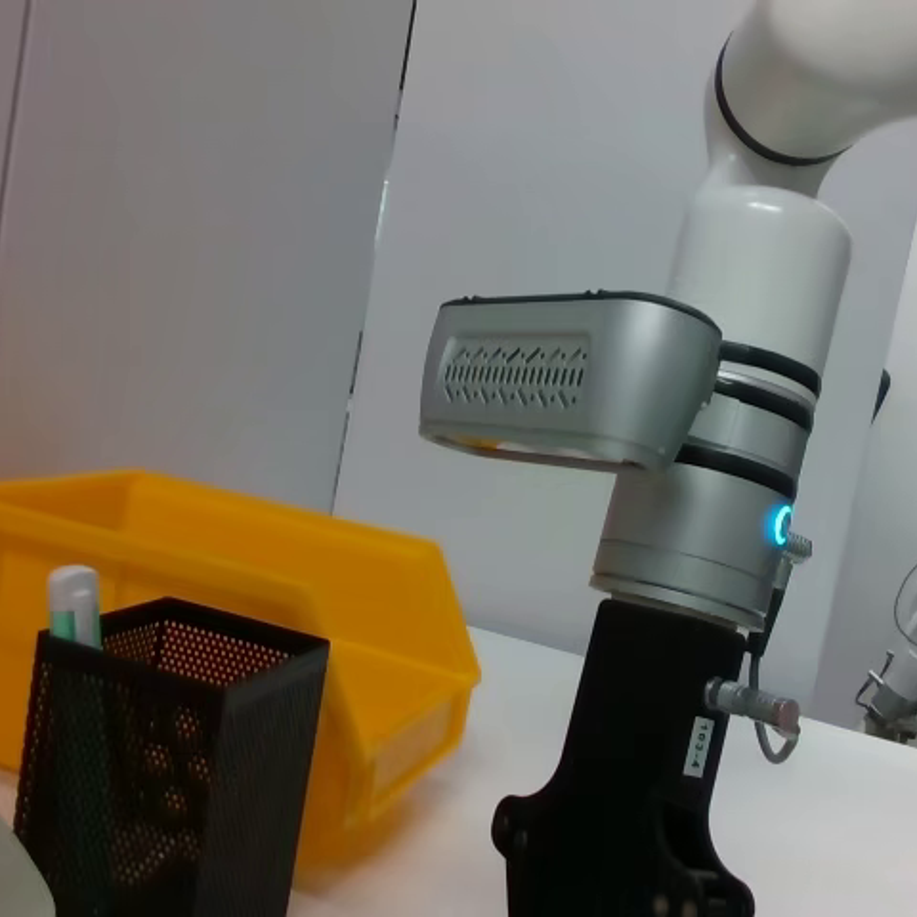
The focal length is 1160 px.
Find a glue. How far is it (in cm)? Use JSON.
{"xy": [75, 604], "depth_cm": 38.2}
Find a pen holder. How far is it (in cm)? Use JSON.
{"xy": [170, 767], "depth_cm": 36.3}
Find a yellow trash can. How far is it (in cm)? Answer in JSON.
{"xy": [285, 595], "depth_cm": 45.1}
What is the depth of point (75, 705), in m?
0.37
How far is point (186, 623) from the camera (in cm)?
43.9
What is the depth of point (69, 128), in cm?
57.9
